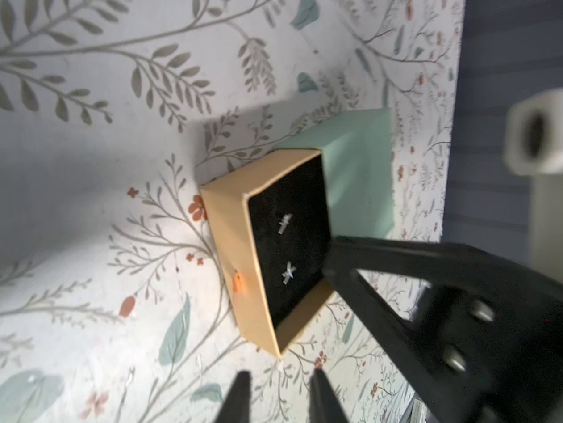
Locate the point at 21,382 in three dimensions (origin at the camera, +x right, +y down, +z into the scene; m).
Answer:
(-0.088, 0.054, 0.100)

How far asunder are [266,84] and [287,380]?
0.629 feet

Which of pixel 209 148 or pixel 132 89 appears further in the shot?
pixel 209 148

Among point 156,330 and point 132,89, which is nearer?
point 132,89

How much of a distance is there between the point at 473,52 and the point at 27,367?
1.997ft

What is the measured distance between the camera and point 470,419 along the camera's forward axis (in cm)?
11.0

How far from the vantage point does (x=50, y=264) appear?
0.334 feet

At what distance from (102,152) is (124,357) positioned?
0.08 meters

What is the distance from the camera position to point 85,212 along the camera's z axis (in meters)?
0.11

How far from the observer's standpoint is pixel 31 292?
9.9cm

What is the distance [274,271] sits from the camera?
0.535 ft

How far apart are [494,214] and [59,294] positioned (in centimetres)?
58.5

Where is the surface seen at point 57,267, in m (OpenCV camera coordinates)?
(-0.078, 0.018, 0.104)

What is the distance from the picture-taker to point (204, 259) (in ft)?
0.49

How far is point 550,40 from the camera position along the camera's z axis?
0.42 meters

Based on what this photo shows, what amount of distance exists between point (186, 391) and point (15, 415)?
0.234ft

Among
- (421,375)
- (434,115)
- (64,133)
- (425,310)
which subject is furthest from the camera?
(434,115)

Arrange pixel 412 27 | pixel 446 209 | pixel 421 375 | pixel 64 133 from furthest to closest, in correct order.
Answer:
pixel 446 209
pixel 412 27
pixel 421 375
pixel 64 133

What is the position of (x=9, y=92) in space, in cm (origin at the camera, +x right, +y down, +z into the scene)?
(-8.1, -3.3, 8.9)

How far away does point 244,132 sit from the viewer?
0.16 meters

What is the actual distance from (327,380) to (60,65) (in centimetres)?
12.4

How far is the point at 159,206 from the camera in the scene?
129mm
